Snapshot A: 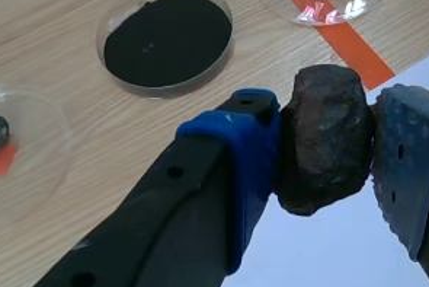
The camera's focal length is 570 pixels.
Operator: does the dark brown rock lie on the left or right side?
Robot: right
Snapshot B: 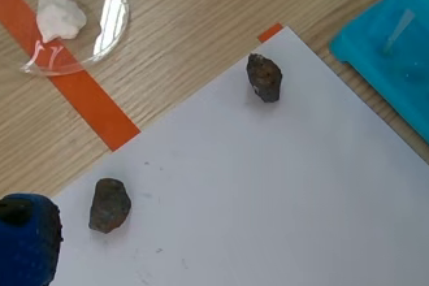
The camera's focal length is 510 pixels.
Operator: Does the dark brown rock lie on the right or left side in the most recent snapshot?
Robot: left
